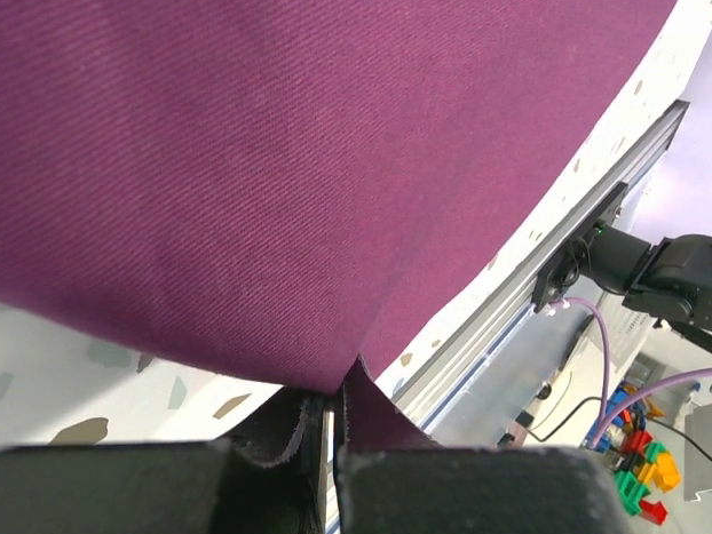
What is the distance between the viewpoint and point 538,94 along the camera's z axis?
5.78 inches

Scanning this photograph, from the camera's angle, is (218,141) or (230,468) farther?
(218,141)

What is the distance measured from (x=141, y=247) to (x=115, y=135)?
18 millimetres

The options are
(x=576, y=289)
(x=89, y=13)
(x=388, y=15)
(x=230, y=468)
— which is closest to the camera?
(x=230, y=468)

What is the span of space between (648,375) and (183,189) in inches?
132.95

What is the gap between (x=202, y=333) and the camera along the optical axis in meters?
0.09

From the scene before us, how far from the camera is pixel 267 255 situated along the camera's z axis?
8.6 centimetres

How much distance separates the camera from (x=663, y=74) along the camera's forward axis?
452 mm

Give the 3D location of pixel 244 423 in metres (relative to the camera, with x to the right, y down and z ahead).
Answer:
(-0.020, 0.029, 0.081)

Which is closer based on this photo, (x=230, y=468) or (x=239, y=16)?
(x=230, y=468)

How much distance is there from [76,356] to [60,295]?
0.06m

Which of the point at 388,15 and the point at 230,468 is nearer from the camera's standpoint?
the point at 230,468

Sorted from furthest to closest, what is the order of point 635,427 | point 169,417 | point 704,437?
1. point 635,427
2. point 704,437
3. point 169,417

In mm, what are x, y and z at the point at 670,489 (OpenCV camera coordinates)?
(1709, 1214, 2364)

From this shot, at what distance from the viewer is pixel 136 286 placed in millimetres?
76

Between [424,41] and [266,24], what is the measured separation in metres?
0.04

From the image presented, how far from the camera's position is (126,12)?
6.1 centimetres

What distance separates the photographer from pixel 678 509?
2.33 metres

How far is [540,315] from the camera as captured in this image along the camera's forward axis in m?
0.55

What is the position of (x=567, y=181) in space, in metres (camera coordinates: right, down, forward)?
(0.181, -0.074, 0.379)

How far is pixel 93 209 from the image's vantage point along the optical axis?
6.7 centimetres

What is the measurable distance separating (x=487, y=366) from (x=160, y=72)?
44.9 centimetres

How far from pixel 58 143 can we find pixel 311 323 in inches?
2.24
